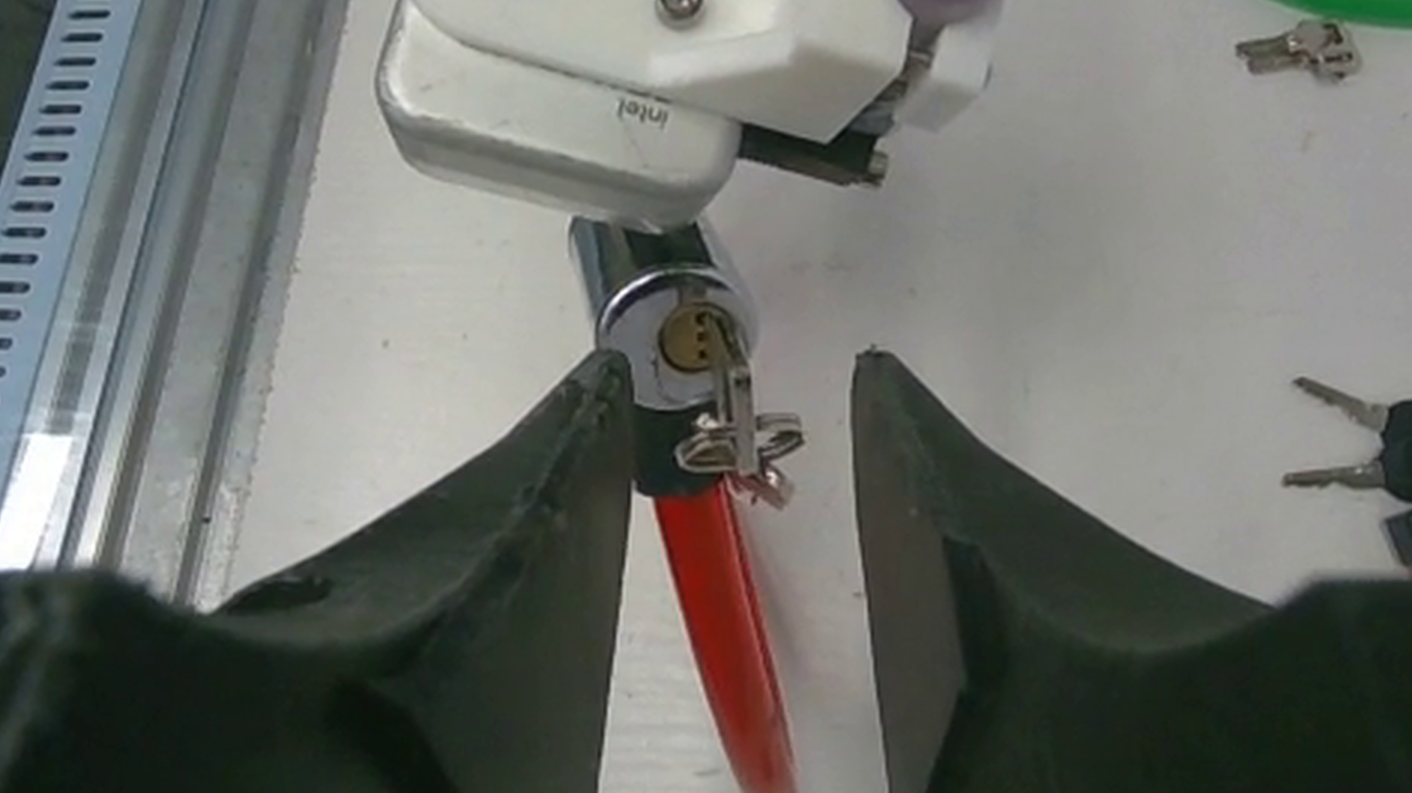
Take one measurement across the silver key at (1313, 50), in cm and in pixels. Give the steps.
Physical size: about 3.9 cm
Edge pixels: (1252, 42), (1359, 56)
Size in pixels = sqrt((1359 - 1252)^2 + (56 - 42)^2) = 108 px
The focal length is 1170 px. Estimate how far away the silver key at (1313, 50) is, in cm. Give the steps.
Depth = focal length * physical size / size in pixels = 1170 * 3.9 / 108 = 42.2 cm
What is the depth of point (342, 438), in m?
0.41
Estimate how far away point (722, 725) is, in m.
0.23
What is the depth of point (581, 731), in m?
0.10
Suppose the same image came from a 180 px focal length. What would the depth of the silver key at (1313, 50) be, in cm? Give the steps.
Depth = focal length * physical size / size in pixels = 180 * 3.9 / 108 = 6.5 cm
